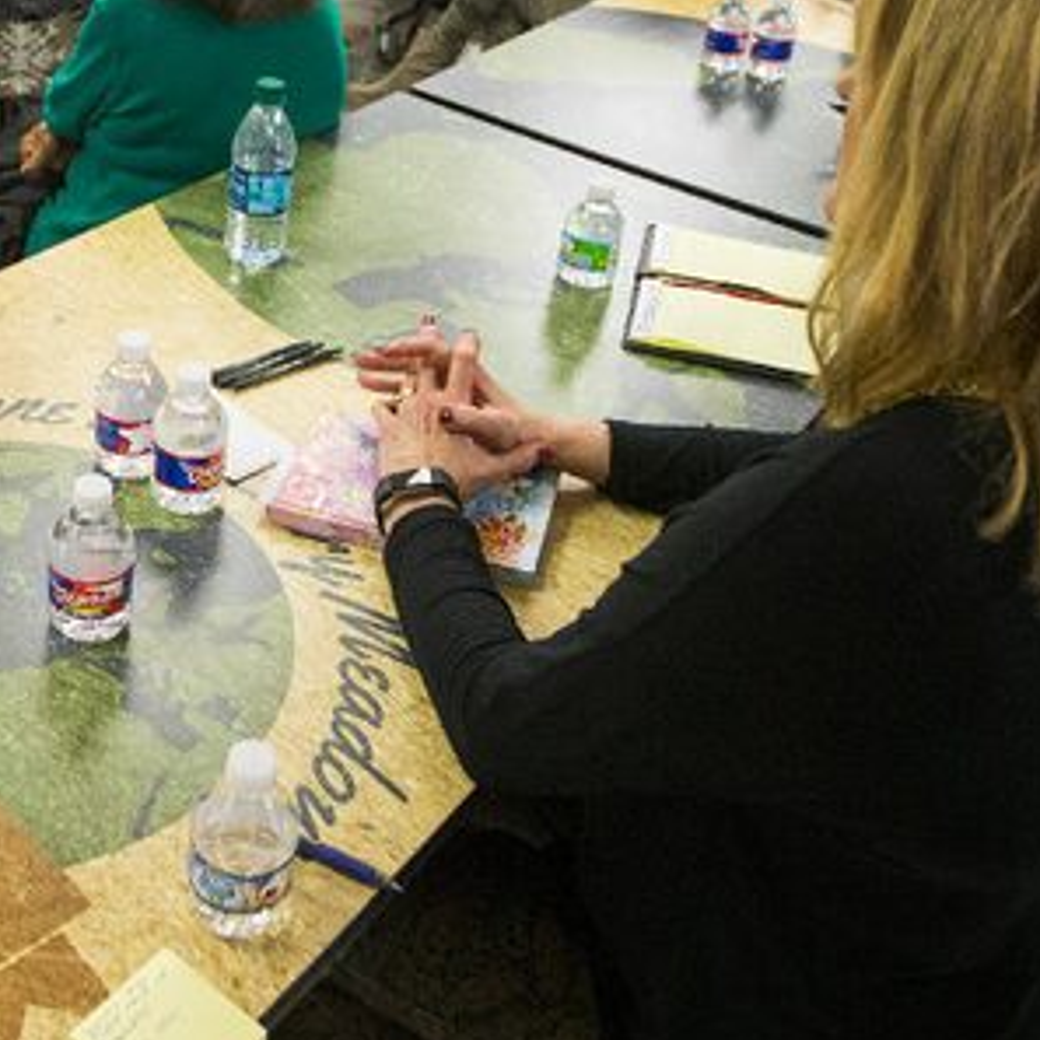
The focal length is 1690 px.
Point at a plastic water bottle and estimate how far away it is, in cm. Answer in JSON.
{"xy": [243, 845], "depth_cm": 100.3}
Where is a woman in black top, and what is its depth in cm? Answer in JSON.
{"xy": [866, 611], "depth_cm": 87.2}
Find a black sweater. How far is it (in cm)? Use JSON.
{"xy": [821, 796], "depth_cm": 91.5}
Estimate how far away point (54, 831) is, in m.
1.03
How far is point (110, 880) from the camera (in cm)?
100.1
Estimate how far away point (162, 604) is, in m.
1.22
